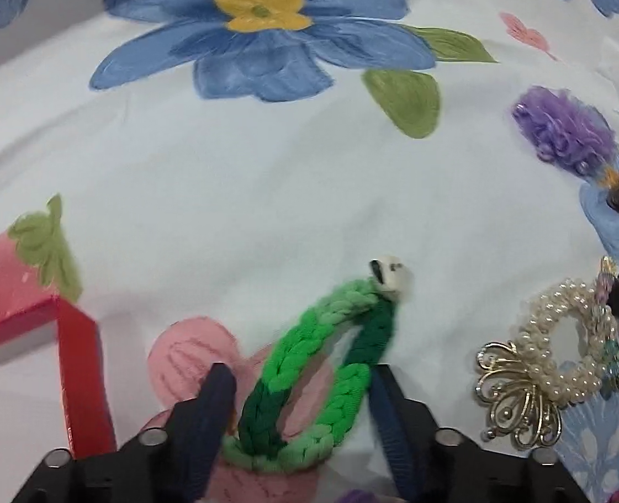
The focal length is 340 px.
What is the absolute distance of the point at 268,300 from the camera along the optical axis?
126 millimetres

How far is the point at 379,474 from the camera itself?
9.6 centimetres

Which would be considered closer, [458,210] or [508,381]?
[508,381]

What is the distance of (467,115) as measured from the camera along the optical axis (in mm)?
184

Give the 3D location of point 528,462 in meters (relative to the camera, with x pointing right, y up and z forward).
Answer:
(0.055, -0.050, 0.059)

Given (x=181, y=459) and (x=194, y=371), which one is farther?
(x=194, y=371)

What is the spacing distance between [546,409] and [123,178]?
0.217 meters

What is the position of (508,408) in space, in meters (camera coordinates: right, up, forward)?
(0.076, -0.056, 0.102)

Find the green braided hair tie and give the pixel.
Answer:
[311, 365]

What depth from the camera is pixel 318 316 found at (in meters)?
0.113

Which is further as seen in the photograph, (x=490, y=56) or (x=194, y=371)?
(x=490, y=56)

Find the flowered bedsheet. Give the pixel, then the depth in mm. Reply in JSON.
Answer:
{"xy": [206, 188], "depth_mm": 148}

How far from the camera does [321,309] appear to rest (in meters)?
0.115

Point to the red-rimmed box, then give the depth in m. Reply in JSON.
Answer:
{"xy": [81, 365], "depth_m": 0.101}

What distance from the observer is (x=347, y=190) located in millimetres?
149

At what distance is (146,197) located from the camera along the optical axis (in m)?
0.146

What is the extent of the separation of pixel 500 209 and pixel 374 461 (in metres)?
0.128

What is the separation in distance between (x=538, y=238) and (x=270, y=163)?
0.135 metres

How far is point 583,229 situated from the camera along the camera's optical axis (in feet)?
0.480

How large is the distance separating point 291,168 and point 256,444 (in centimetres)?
11.6
